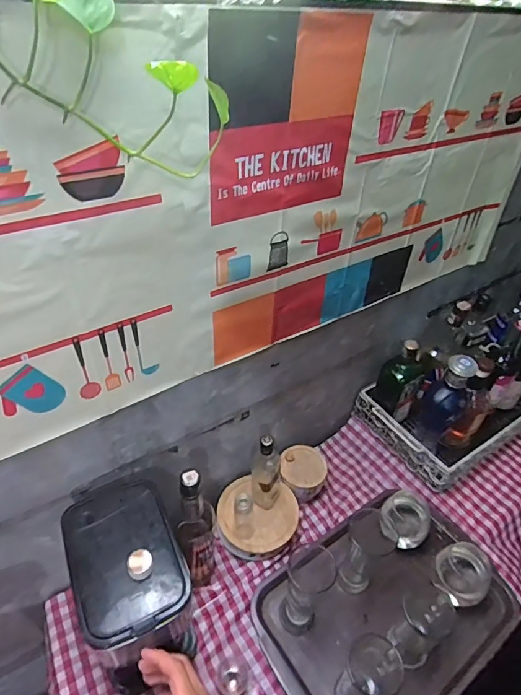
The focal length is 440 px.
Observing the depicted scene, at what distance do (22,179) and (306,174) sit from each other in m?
0.34

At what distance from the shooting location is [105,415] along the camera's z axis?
600mm

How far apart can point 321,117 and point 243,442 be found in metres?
0.56

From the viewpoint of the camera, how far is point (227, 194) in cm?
51.7

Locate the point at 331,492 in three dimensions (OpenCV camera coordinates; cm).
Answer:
(14.9, 30.4, 92.2)

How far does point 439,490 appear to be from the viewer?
881 millimetres

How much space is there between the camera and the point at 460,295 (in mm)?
1036

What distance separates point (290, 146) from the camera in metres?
0.53

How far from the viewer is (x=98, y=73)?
0.38 meters

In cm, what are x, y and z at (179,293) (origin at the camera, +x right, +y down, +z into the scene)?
(-10.3, -6.9, 55.8)

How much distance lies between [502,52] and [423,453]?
0.68 m

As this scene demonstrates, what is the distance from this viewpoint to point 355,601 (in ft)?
2.50

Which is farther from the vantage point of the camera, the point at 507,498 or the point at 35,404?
the point at 507,498

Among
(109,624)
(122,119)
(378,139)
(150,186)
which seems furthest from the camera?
(378,139)

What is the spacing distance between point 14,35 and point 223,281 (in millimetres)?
328

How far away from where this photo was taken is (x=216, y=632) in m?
0.72

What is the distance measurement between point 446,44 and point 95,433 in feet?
2.33

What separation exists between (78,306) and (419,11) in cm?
52.4

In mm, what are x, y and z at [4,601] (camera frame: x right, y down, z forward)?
(-411, 406, 702)

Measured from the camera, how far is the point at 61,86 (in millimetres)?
365

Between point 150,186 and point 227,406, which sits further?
point 227,406

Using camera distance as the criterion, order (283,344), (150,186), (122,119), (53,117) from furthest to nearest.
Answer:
(283,344) → (150,186) → (122,119) → (53,117)

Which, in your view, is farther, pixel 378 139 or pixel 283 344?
pixel 283 344
